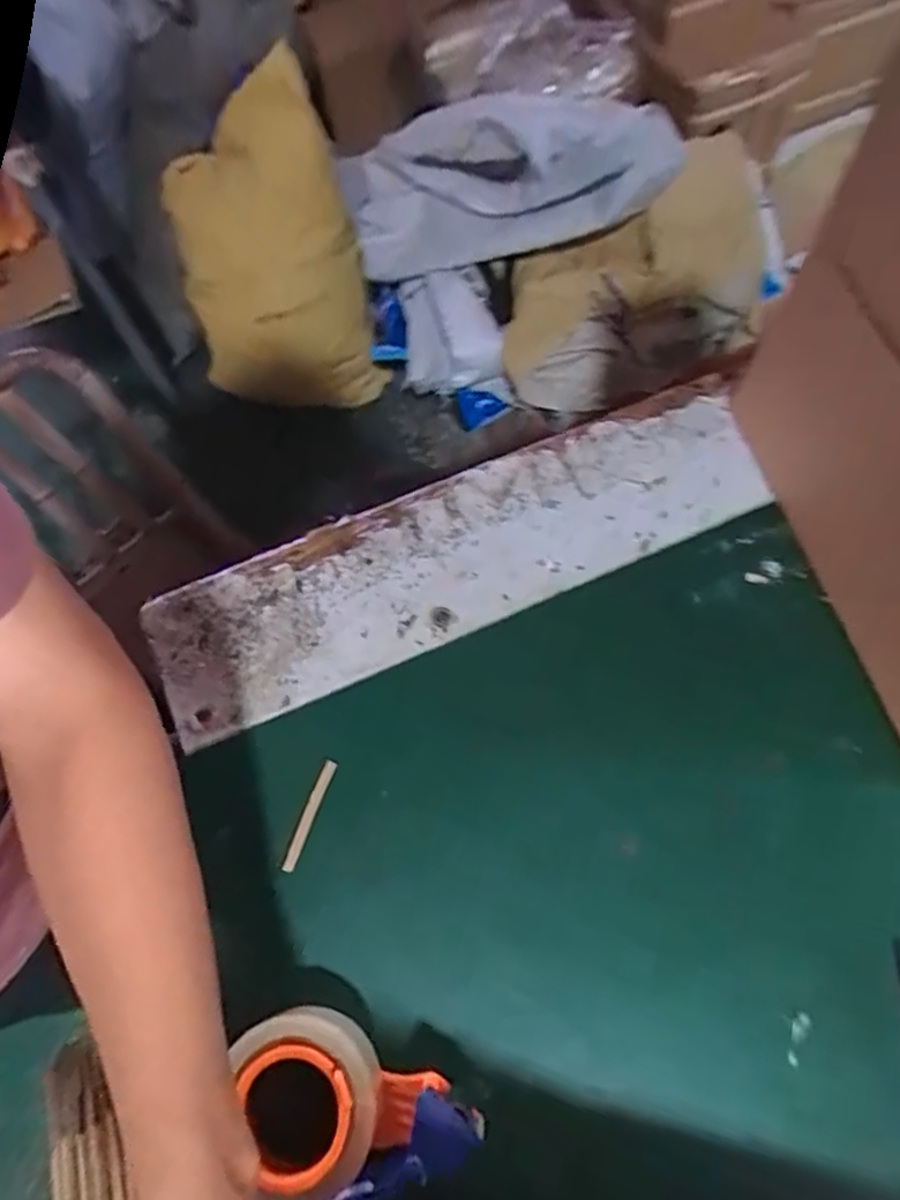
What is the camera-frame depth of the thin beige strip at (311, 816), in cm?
54.0
